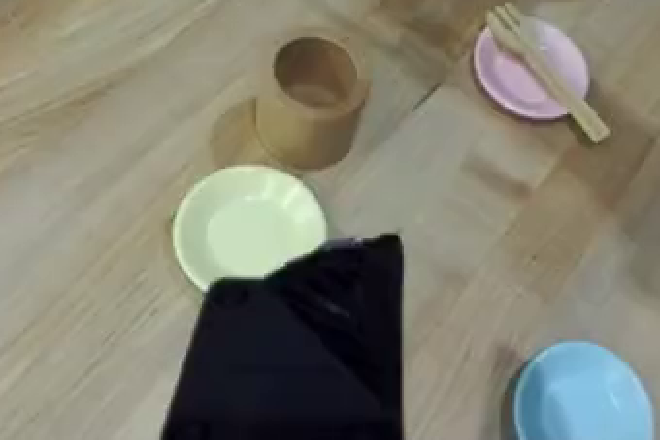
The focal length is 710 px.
The yellow plate at (x=249, y=220) and the brown container at (x=301, y=80) are 8.5 cm apart.
The physical width of the brown container at (x=301, y=80) comes out to 5.3 cm.
Ranking the pink plate at (x=509, y=82) and the yellow plate at (x=249, y=220) by depth, the farther comes out as the pink plate.
The brown container at (x=301, y=80) is at a depth of 40.3 cm.
